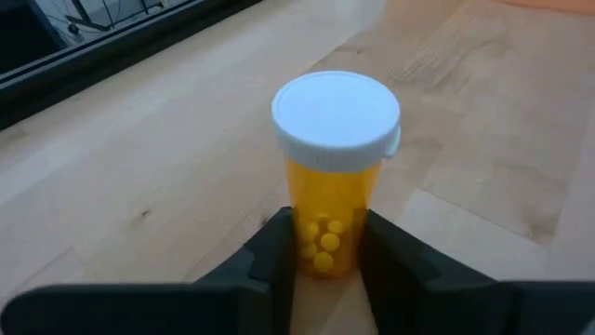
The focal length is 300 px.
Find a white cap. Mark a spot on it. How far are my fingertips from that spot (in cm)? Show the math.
Where the fingertips would meet: pixel (327, 223), depth ≈ 11.0 cm
White cap: pixel (336, 107), depth ≈ 5.7 cm
Forward = object depth − fingertip depth = 5.7 − 11.0 = -5.3 cm
Right of the fingertips ≈ -0.3 cm
Down from the fingertips ≈ -3.1 cm
Total distance = √(forward² + right² + down²) = √((-5.3)² + (-0.3)² + (-3.1)²) = 6.1 cm
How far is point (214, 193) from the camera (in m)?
0.118
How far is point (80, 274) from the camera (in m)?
0.100
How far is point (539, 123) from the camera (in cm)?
12.7
